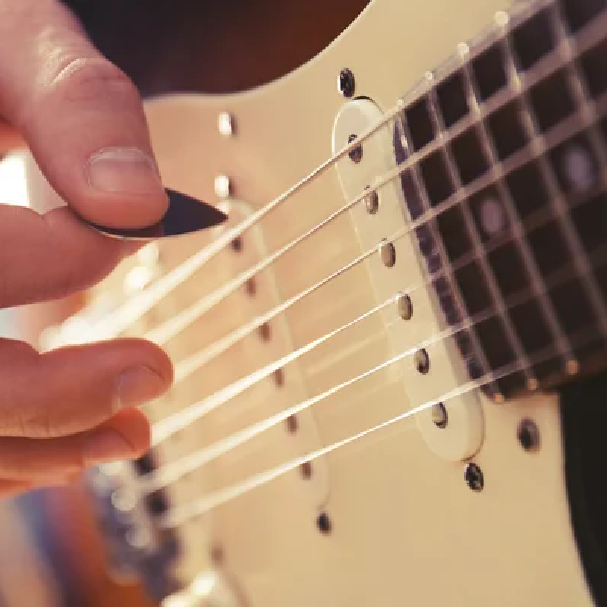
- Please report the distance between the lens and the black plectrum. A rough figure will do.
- Roughly 0.26 m.
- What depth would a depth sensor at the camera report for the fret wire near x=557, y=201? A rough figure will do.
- Roughly 0.21 m.
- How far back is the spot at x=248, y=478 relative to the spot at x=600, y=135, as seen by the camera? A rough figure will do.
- Roughly 0.14 m.
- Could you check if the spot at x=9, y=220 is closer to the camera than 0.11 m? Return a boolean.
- False
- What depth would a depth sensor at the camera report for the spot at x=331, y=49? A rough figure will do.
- Roughly 0.27 m.
